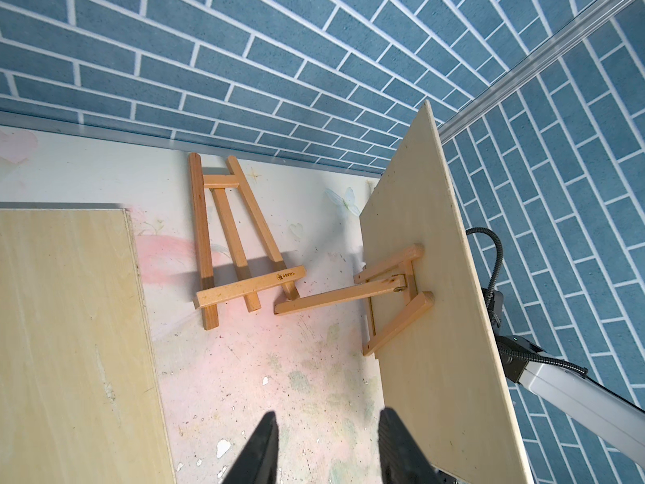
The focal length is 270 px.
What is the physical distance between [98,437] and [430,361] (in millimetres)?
401

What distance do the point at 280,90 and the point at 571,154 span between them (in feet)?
2.062

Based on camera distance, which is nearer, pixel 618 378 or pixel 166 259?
pixel 166 259

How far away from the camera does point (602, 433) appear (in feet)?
1.128

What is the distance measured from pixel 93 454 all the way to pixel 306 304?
30.0 centimetres

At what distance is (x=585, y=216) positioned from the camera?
572 millimetres

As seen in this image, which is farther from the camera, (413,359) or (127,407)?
(413,359)

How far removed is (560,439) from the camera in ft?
2.034

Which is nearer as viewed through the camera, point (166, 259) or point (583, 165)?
point (166, 259)

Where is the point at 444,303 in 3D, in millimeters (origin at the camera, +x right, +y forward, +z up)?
(145, 315, -70)

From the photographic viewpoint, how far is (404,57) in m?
0.513

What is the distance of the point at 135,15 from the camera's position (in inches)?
13.07

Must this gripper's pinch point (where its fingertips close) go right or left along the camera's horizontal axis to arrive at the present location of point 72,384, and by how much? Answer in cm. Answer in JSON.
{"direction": "left", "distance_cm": 28.3}

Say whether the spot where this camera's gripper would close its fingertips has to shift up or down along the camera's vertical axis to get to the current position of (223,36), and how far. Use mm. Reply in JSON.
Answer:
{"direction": "up", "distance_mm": 311}

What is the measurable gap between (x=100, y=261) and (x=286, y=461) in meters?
0.382

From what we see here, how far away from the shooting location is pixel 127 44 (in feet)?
1.170

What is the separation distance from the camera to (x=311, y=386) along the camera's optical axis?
0.480 meters

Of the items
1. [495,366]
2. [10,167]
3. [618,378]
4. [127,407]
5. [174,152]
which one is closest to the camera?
[495,366]

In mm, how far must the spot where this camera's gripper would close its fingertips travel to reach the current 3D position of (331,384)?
460

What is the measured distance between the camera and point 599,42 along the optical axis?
0.556m

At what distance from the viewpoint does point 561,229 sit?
603 mm

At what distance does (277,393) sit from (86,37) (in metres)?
0.511

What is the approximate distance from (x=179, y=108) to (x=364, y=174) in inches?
19.90

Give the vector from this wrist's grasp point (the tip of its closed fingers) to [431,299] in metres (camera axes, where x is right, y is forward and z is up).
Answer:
(0.135, 0.240, -0.013)

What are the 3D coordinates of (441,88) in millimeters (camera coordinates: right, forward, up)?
(270, 628, 323)

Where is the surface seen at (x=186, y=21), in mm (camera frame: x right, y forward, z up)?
(-166, 353, 252)

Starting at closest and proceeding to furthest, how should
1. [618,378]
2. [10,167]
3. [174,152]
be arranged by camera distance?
[10,167] → [174,152] → [618,378]
